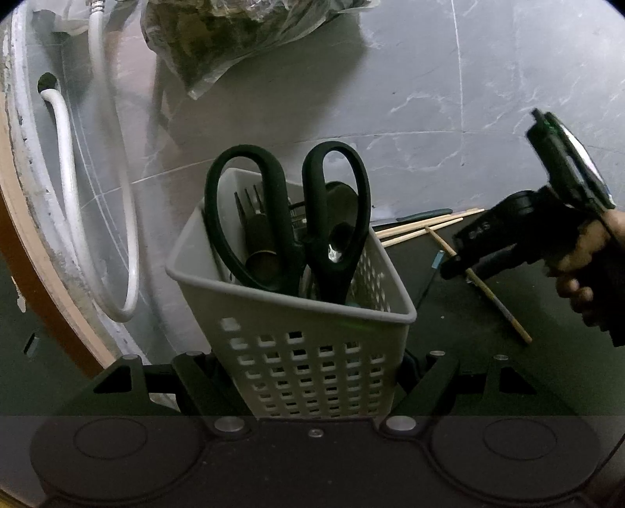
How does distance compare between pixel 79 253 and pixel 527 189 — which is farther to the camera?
pixel 527 189

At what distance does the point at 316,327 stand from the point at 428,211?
16.51 inches

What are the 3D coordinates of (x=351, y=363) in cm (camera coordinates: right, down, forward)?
(1.3, 3.5, 10.5)

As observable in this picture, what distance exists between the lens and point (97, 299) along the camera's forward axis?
25.7 centimetres

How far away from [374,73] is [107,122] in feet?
1.31

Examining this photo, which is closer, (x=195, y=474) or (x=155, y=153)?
(x=195, y=474)

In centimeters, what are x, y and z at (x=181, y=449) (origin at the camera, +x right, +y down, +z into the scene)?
(-2.8, 3.8, 4.7)

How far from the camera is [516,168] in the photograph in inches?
16.33

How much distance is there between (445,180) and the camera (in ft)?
1.40

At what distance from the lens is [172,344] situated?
0.59 metres

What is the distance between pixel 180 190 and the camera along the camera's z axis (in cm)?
40.3

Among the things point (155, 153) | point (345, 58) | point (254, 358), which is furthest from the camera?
point (155, 153)

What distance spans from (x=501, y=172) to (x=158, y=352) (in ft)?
2.48

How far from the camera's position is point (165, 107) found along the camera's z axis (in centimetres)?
32.7

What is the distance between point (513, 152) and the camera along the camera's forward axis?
39.8cm

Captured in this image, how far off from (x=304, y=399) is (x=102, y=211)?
48.4 cm

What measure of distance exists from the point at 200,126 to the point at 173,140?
4.6cm

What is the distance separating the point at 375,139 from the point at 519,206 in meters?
0.26

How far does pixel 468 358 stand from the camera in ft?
0.75

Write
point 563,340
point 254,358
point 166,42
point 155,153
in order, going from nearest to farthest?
1. point 254,358
2. point 166,42
3. point 563,340
4. point 155,153

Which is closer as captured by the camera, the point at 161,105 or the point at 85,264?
the point at 85,264

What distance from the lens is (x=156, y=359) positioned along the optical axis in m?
0.53

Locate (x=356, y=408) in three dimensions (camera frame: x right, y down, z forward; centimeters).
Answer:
(1.8, 6.3, 12.0)
